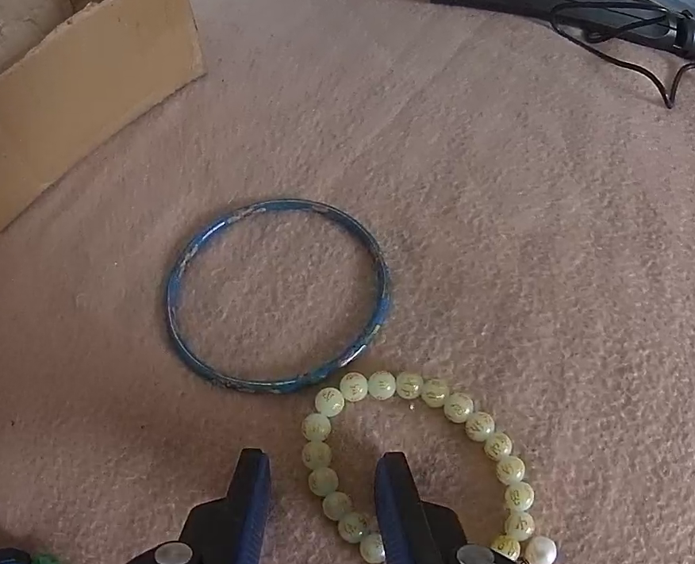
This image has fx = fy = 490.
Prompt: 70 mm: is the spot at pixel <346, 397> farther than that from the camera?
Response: Yes

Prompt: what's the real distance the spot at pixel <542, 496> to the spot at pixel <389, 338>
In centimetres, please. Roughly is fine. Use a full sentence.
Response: The direct distance between the spot at pixel <542, 496> and the spot at pixel <389, 338> works out to 6 cm.

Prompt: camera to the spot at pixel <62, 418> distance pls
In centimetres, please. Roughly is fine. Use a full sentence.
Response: From where the picture was taken, the spot at pixel <62, 418> is about 13 cm away.

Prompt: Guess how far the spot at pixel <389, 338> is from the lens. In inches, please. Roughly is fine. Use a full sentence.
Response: The spot at pixel <389, 338> appears at a camera distance of 5 in.

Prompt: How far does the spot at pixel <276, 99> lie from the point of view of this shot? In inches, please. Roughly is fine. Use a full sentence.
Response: Along the camera's viewing axis, the spot at pixel <276, 99> is 8 in out.

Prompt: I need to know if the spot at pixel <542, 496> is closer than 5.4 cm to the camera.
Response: No

